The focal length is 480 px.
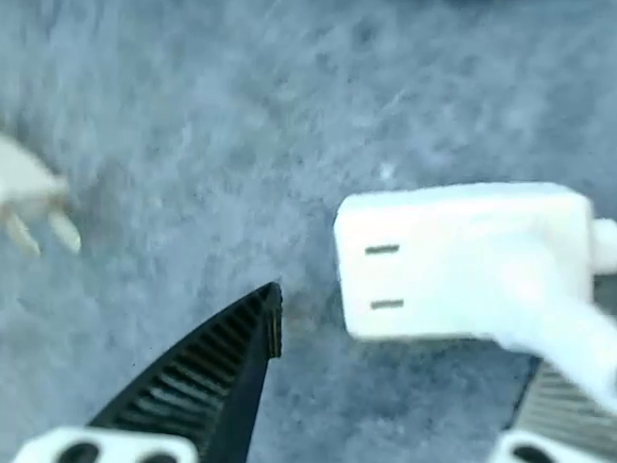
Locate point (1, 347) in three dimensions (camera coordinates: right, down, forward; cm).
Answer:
(-10.4, 3.9, 16.2)

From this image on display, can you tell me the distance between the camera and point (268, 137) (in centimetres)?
11.8

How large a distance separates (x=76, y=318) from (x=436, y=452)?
0.368ft

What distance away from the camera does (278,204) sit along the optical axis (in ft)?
0.399

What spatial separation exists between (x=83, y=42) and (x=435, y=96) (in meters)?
0.093

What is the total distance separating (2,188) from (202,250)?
0.050m

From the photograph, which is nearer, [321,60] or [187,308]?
[321,60]

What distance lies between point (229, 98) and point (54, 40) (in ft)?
0.177

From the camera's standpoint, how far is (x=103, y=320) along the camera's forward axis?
0.147 meters

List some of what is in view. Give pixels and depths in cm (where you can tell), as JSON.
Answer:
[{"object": "socket", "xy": [460, 260]}, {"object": "plug", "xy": [7, 197], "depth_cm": 11.8}]

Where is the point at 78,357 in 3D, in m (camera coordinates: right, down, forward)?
(-0.073, 0.040, 0.153)

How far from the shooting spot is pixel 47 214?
0.127 meters

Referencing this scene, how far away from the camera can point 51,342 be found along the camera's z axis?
6.10 inches

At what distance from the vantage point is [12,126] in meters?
0.141

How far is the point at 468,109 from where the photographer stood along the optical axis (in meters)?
0.104

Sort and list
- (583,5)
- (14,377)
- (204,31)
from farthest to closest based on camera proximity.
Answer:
(14,377) > (204,31) > (583,5)

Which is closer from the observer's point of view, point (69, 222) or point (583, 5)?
point (583, 5)

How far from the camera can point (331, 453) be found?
133 mm
